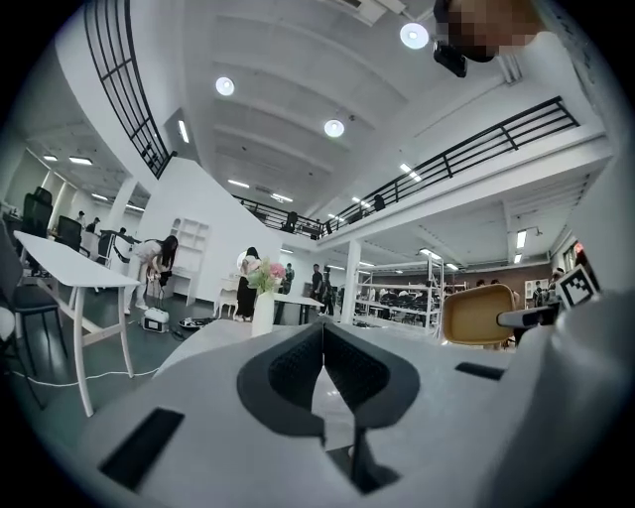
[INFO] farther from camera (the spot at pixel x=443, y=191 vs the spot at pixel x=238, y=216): The spot at pixel x=238, y=216
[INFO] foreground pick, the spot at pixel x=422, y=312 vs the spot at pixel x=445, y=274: The spot at pixel x=422, y=312
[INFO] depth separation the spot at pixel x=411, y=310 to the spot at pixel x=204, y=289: 0.8 m
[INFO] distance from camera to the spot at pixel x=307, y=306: 1.9 m
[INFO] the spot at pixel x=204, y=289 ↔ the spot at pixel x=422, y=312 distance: 4.4 m
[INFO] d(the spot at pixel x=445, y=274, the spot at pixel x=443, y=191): 5.3 m
